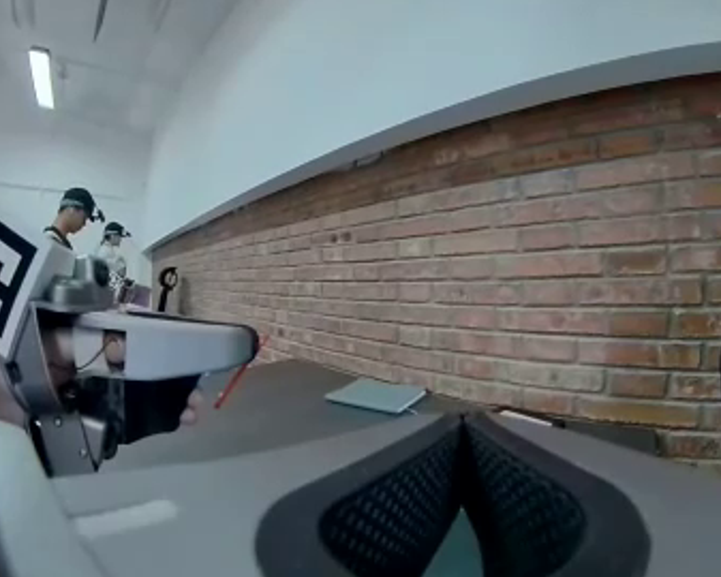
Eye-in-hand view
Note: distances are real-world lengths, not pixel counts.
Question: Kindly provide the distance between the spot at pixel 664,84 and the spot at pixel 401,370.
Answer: 93.0 cm

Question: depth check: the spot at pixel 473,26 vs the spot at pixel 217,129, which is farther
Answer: the spot at pixel 217,129

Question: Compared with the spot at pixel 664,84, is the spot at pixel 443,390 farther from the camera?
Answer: yes

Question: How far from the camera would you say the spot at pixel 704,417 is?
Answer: 34.2 cm

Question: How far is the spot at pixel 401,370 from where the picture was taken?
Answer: 89.7 cm

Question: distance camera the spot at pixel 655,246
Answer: 40.4 cm

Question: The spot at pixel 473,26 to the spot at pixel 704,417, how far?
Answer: 91.5 cm

